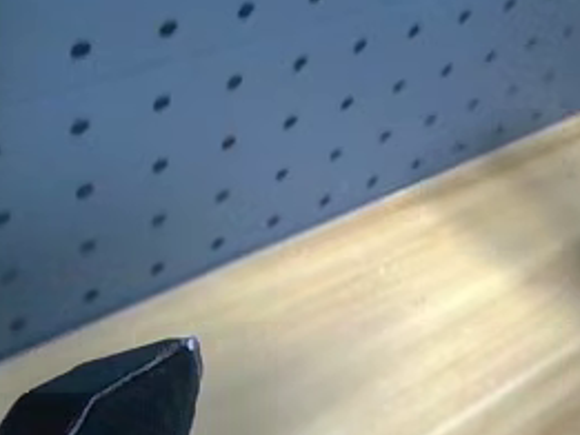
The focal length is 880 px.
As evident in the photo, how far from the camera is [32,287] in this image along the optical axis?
0.938ft

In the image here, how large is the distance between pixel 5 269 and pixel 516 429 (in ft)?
0.586

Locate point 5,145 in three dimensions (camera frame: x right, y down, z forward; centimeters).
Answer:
(-7.3, -1.8, 24.2)

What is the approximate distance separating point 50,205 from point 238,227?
0.081 meters

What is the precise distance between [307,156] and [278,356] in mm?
73

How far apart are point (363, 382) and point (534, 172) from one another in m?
0.151

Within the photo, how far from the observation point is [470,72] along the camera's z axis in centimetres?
34.9

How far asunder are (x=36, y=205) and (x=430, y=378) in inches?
5.79

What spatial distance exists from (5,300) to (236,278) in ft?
0.284

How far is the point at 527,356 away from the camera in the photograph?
328 mm

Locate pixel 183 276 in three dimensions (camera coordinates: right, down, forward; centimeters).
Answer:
(-3.8, 2.2, 32.9)

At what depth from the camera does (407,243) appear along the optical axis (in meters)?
0.361

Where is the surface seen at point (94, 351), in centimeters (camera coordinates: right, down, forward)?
(-6.6, 4.6, 30.7)

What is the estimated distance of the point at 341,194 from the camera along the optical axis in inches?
13.97

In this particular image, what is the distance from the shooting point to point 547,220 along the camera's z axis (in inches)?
15.04

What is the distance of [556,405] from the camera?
0.314 meters

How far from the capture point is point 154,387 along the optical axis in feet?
0.304

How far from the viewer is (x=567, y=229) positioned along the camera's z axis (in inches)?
14.93
